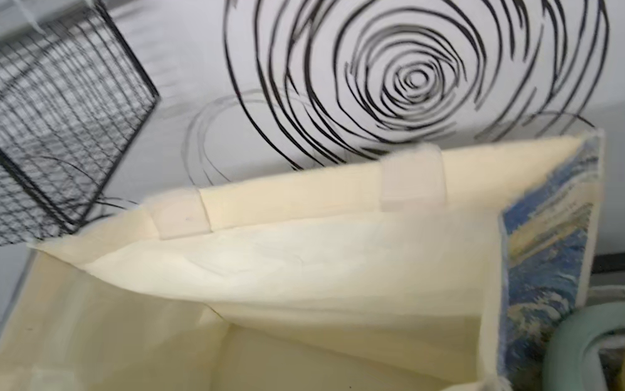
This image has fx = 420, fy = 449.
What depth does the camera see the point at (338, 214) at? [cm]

~27.6 cm

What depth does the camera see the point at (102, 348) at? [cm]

~34.0 cm

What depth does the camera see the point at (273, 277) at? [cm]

~30.1 cm

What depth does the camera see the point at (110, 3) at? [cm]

~37.0 cm

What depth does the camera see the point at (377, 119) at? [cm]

~41.6 cm

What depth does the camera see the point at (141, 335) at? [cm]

~38.5 cm

